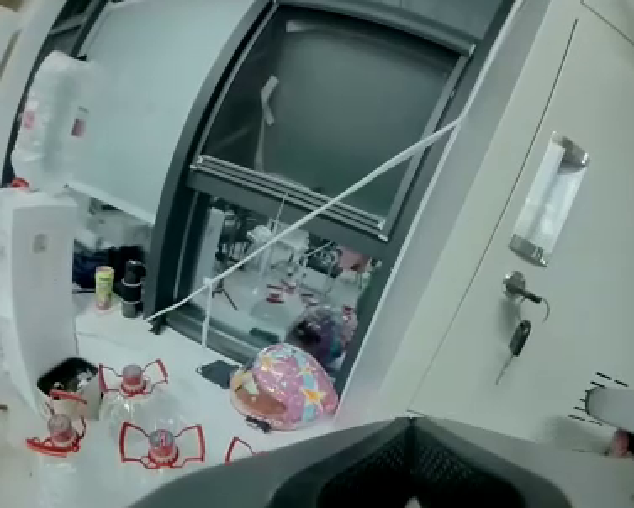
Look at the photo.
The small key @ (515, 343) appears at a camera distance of 12.0 centimetres.
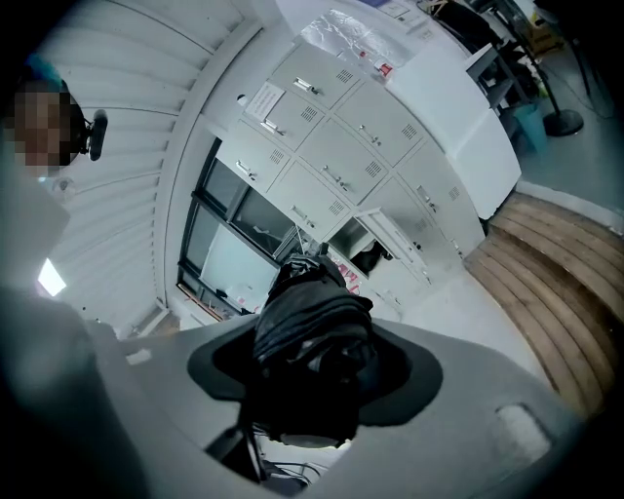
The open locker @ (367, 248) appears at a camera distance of 95.0 centimetres.
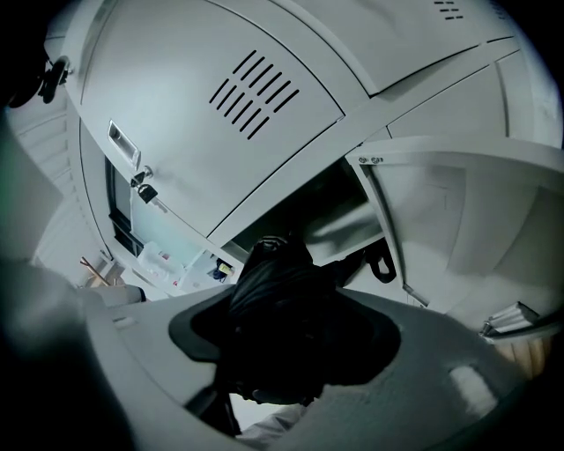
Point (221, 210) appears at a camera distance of 16.8 centimetres.
